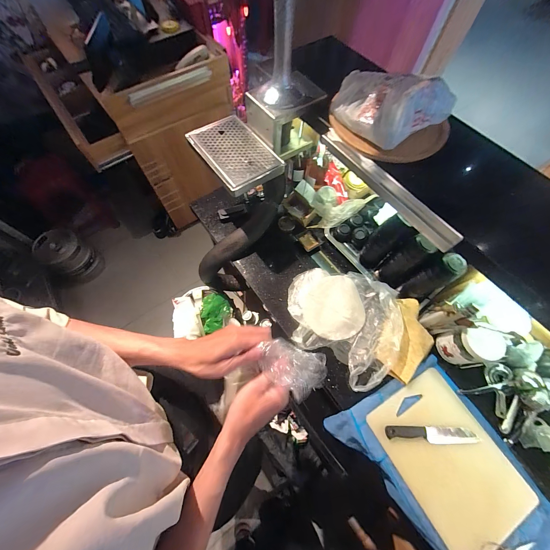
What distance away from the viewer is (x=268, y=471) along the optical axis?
3.784ft

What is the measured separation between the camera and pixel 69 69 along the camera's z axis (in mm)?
1291

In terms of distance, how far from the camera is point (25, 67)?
1317 mm

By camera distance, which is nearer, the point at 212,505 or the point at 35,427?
the point at 35,427

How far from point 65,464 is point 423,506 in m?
0.738

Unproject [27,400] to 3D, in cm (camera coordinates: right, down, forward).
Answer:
(-19.8, 10.1, 19.5)

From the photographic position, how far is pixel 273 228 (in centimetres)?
85.4

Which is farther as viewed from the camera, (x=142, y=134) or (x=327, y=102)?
(x=142, y=134)

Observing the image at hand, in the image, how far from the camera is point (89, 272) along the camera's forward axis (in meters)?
1.581

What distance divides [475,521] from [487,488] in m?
0.076

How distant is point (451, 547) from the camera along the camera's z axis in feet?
1.721

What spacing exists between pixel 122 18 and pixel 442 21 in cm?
181.2

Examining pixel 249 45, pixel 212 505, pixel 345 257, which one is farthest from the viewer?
pixel 249 45

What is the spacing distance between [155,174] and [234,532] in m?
1.751

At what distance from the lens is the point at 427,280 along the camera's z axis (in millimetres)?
668

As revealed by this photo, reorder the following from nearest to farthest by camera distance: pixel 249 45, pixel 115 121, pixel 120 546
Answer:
1. pixel 120 546
2. pixel 115 121
3. pixel 249 45

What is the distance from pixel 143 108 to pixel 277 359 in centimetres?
123.0

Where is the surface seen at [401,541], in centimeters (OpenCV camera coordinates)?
(51.9, 109.0, 99.9)

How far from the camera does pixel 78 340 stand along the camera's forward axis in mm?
302

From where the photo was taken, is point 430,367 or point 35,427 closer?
point 35,427

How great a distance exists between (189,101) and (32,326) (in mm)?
1284

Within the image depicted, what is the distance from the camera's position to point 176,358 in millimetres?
366

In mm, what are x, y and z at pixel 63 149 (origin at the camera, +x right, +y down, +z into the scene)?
(-1313, -778, 1514)
